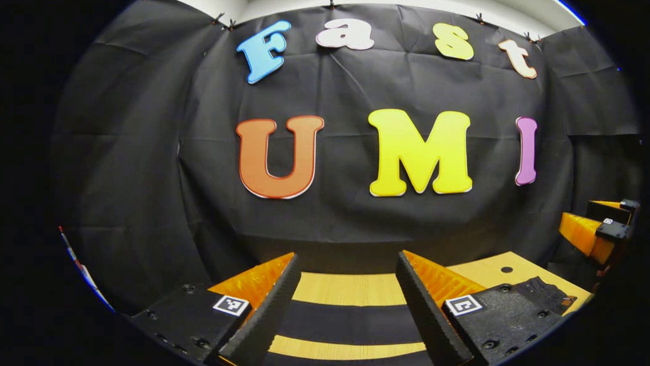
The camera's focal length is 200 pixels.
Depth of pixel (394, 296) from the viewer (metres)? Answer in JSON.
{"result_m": 0.458}
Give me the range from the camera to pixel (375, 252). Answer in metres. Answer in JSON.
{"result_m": 0.638}
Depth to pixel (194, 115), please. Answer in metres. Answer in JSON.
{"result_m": 0.656}
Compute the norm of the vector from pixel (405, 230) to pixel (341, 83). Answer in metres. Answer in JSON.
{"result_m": 0.593}
